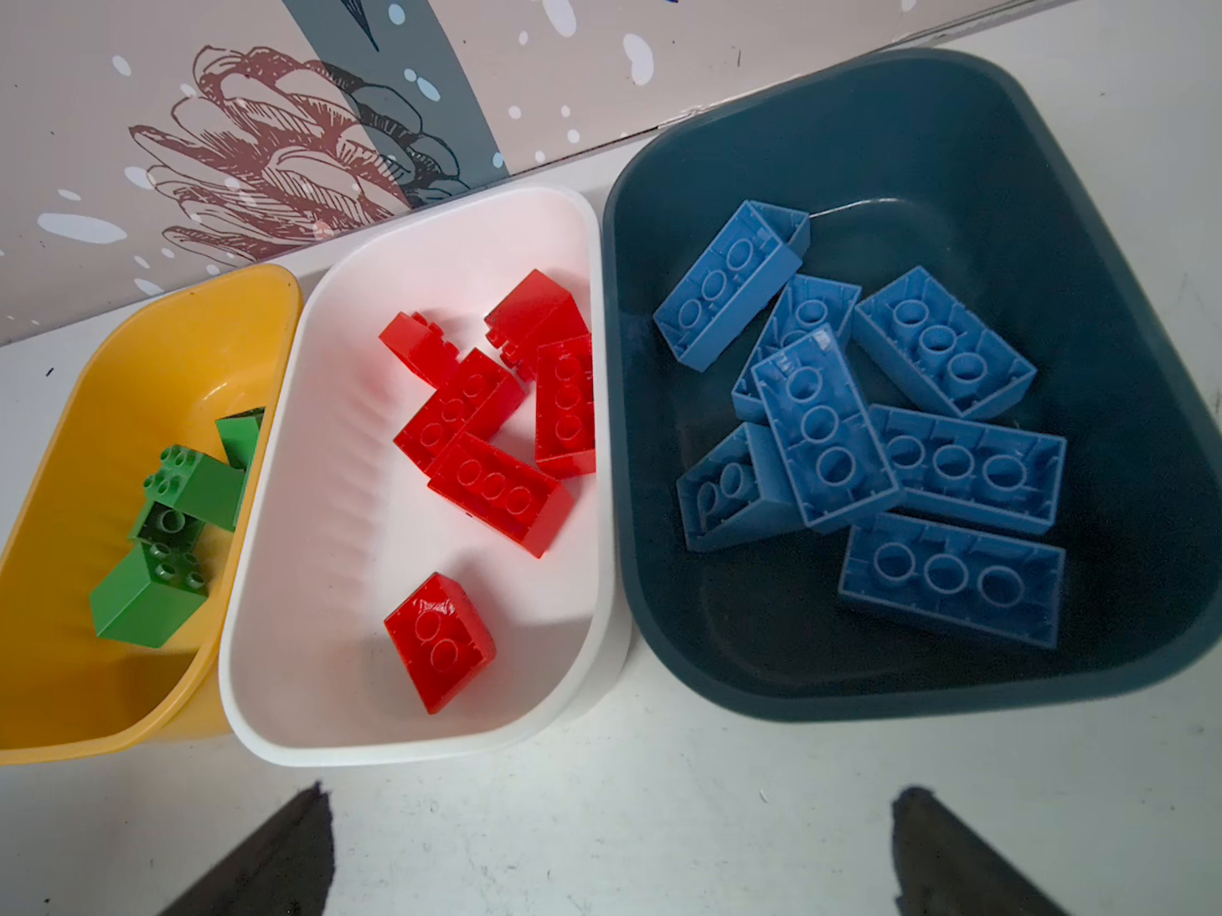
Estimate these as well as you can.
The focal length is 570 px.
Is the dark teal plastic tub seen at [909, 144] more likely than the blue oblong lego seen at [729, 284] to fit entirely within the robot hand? no
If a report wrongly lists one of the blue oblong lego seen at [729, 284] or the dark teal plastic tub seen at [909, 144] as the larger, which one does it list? the blue oblong lego
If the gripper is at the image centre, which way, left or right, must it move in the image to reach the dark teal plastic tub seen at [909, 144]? right
